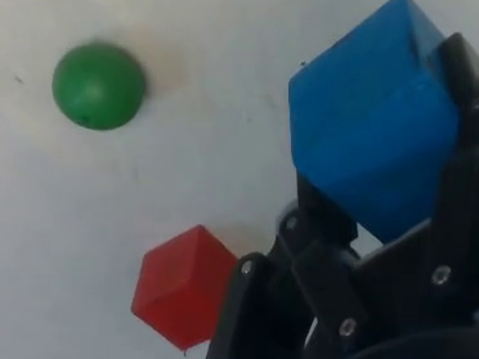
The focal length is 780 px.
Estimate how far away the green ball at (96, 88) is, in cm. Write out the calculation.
Real size ≈ 4.4 cm
Edges: (75, 121), (123, 48)
Apparent size = √((123 − 75)² + (121 − 48)²) = 87 px
Depth = focal length × real size ÷ apparent size = 780 × 4.4 ÷ 87 = 39.4 cm
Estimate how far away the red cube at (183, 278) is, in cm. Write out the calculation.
Real size ≈ 7.4 cm
Edges: (165, 338), (200, 225)
Apparent size = √((200 − 165)² + (338 − 225)²) = 118 px
Depth = focal length × real size ÷ apparent size = 780 × 7.4 ÷ 118 = 48.9 cm
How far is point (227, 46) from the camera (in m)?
0.405
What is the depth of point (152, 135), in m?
0.447
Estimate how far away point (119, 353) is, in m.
0.592
